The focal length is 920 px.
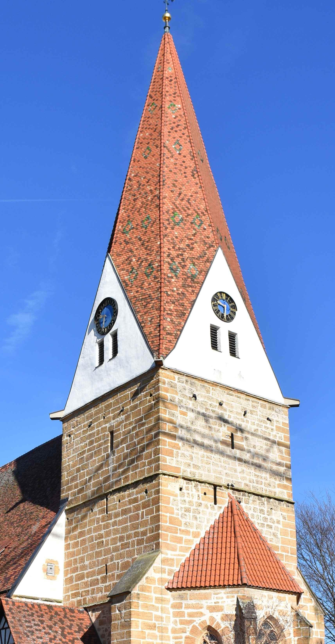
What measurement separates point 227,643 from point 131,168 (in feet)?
47.2

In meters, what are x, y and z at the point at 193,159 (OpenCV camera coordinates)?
(0.76, -4.81, 27.43)

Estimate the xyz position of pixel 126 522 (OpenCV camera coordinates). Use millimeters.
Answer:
(-978, 4774, 21860)

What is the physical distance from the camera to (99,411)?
79.6ft

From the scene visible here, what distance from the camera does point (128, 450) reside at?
2259 cm

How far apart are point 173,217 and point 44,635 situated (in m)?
11.5

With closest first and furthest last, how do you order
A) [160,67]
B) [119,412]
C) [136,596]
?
[136,596], [119,412], [160,67]

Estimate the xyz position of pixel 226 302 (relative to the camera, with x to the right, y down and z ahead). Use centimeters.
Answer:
(161, -53, 2502)

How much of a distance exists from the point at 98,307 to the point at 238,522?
24.8ft

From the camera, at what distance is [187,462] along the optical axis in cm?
2183

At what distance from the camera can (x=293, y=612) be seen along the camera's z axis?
2083cm

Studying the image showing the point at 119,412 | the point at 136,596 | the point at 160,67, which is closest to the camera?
the point at 136,596

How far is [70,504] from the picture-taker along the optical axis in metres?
24.6

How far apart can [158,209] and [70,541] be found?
30.6 ft

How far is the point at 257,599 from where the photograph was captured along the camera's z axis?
19.9 metres

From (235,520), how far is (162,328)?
16.4 ft

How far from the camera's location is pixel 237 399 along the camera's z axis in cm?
2388

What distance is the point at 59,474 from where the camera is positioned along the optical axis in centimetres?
2746

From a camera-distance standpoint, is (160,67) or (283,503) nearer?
(283,503)

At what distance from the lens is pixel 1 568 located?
977 inches

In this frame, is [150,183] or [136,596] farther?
[150,183]

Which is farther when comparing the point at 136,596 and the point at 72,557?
the point at 72,557

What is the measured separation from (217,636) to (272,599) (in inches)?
60.8
